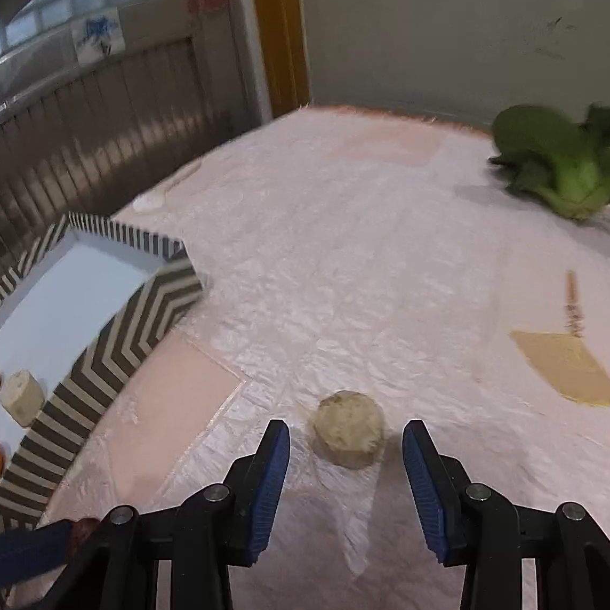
Q1. Suppose the green bok choy stays put and the pale round chunk is blown toward it. Would the pale round chunk drift to the right in the photo?
A1. Yes

Q2. If a scanner bar swept this photo starting at its right side, which would it pass over later, the green bok choy or the pale round chunk?
A2. The pale round chunk

